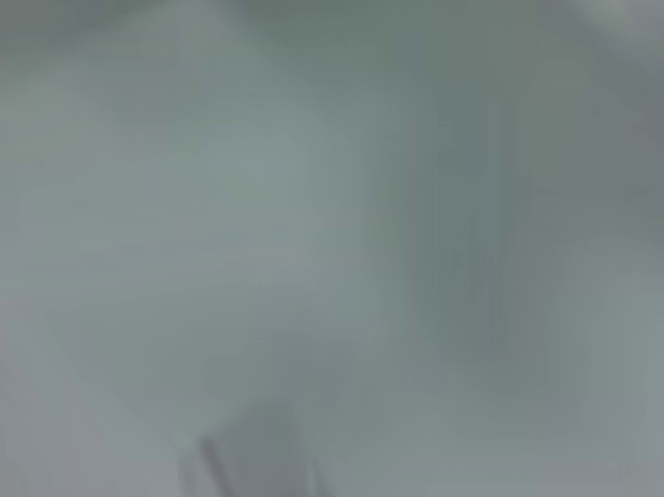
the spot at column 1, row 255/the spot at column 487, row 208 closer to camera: spot at column 1, row 255
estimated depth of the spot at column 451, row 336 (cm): 24.9
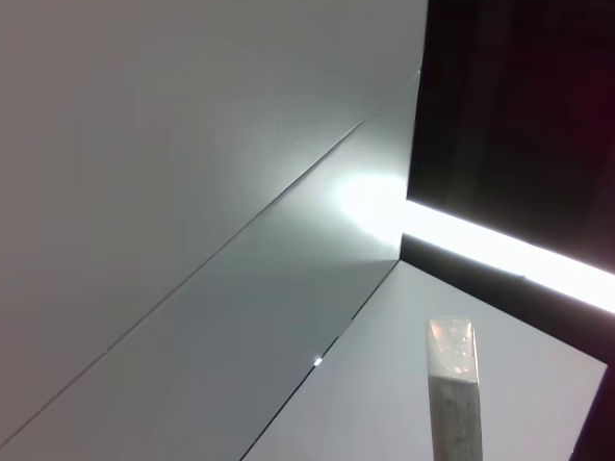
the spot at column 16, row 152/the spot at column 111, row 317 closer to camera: spot at column 16, row 152
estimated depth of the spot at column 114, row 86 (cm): 50.1
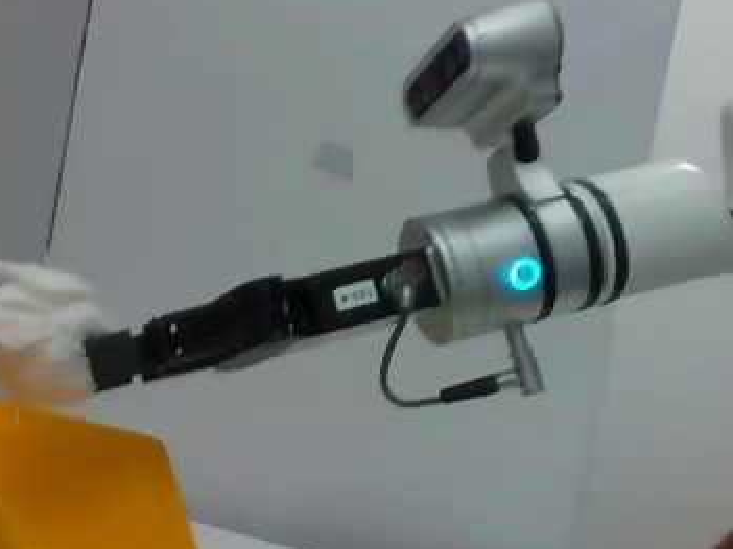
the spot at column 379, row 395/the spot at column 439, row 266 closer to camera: spot at column 439, row 266
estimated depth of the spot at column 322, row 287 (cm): 53.2
